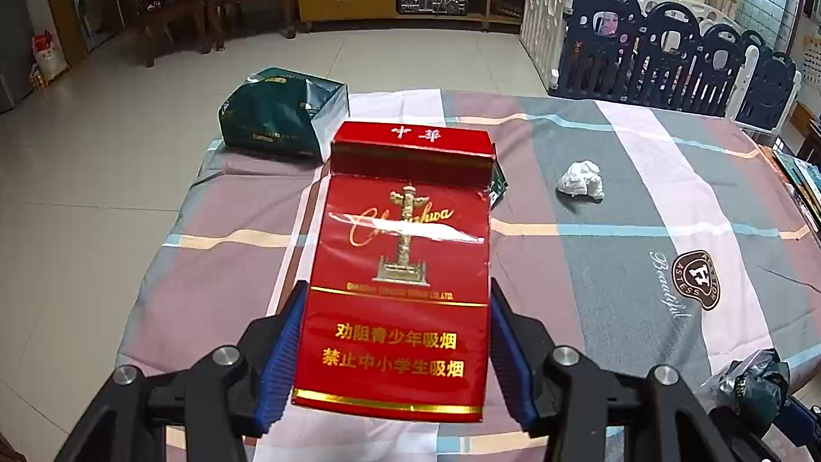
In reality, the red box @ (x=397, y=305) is 5.5 centimeters wide.
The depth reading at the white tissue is 35.7 centimeters.
